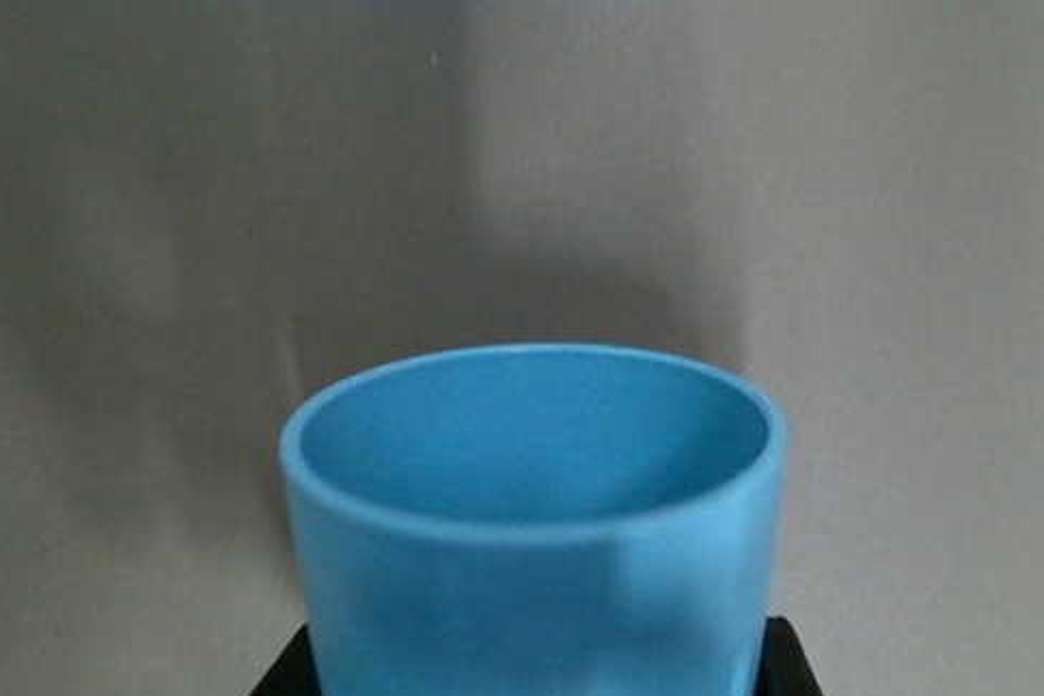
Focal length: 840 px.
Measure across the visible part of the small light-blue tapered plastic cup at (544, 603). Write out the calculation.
Real size ≈ 6.9 cm
Endpoints: (307, 603), (766, 603)
Apparent size = 766 - 307 = 459 px
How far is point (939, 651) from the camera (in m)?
0.197
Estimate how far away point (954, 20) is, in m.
0.177
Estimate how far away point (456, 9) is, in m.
0.167
